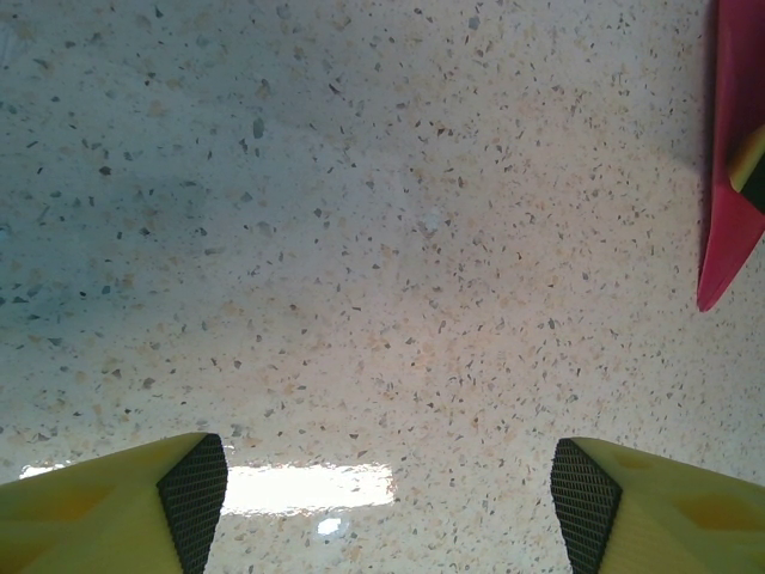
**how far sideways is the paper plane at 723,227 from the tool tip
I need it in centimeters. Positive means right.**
16.8

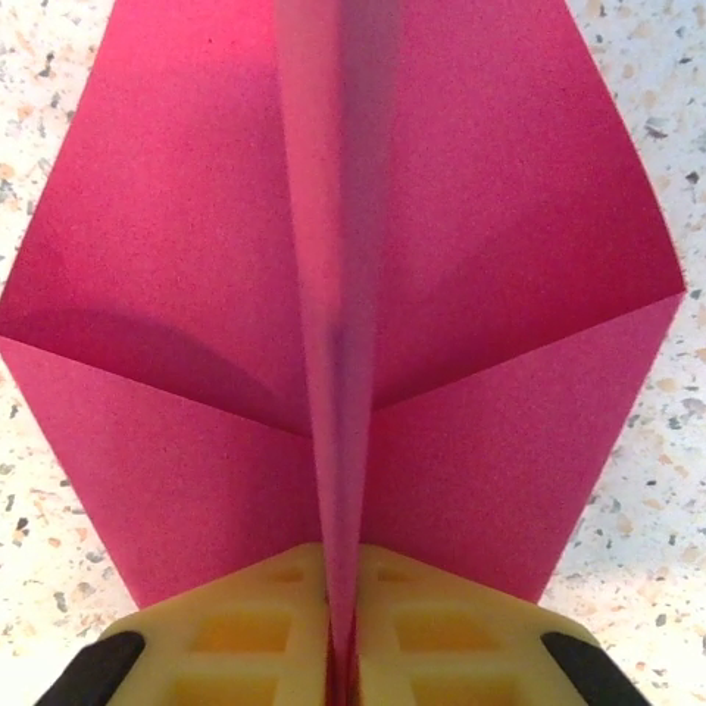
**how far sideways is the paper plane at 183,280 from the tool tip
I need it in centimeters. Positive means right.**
-2.3

